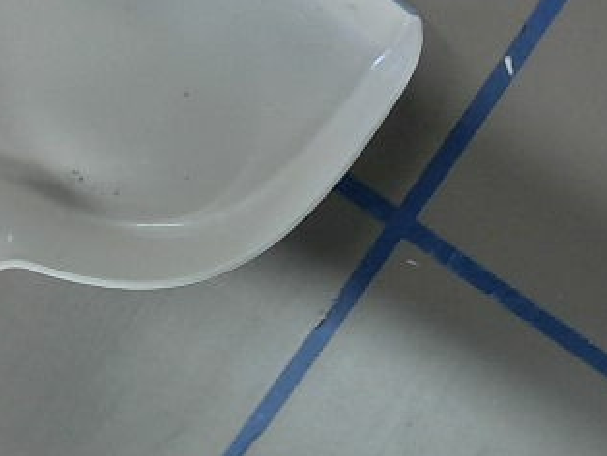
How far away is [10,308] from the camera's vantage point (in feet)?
1.325

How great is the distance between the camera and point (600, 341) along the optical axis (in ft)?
1.436

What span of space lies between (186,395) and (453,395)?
0.422 ft

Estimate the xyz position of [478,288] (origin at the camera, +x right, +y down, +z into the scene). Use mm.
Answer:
(82, 29, 425)

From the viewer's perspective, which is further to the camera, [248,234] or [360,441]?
[360,441]

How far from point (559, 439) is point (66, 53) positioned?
0.969ft

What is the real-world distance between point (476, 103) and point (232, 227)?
121 millimetres

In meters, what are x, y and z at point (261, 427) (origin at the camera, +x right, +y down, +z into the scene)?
(-0.020, 0.096, 0.427)

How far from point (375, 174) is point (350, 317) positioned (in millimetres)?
68

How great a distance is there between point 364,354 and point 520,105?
0.441ft

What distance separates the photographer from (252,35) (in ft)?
1.274

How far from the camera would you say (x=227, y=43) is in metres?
0.387

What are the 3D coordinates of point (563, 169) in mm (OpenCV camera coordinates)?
(119, -27, 418)

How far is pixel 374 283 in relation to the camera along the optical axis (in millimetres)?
419

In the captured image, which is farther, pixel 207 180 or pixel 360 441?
pixel 360 441

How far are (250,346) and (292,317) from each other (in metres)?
0.024

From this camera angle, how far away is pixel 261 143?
39.6cm

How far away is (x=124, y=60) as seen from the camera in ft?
1.261

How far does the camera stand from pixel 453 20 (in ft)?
1.308

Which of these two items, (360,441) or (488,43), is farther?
(360,441)

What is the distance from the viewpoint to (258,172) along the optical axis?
0.399 meters
